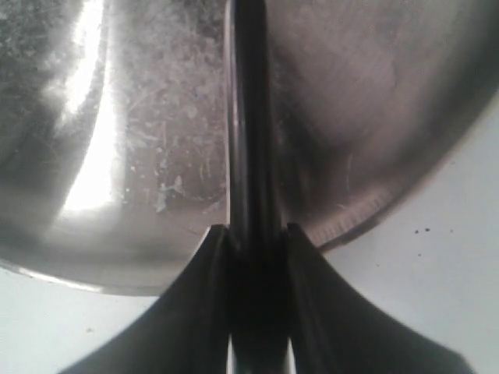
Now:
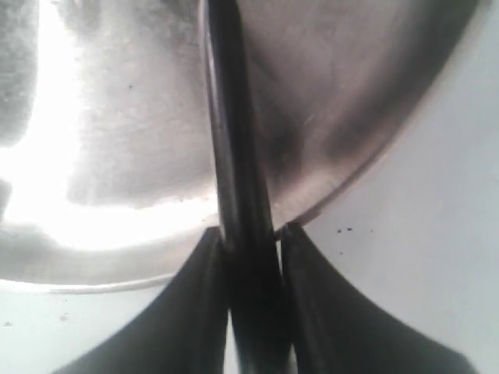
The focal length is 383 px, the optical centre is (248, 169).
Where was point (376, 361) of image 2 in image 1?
on the gripper
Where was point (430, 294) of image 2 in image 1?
out of view
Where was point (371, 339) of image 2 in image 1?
on the gripper
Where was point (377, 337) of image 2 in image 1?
on the gripper
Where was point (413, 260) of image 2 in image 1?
out of view
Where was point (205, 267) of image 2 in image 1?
on the gripper
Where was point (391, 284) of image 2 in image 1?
[480, 290]
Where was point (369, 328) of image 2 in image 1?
on the gripper
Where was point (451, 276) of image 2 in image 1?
out of view
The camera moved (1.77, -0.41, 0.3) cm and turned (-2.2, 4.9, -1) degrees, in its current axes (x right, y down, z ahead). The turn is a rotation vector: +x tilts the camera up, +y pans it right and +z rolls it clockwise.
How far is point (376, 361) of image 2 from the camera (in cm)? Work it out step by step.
Match in image 1: it moves with the camera, so can't triangulate
Estimated depth: about 5.6 cm
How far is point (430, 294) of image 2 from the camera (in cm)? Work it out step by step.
Match in image 1: out of view, so can't triangulate
Estimated depth: about 15.0 cm
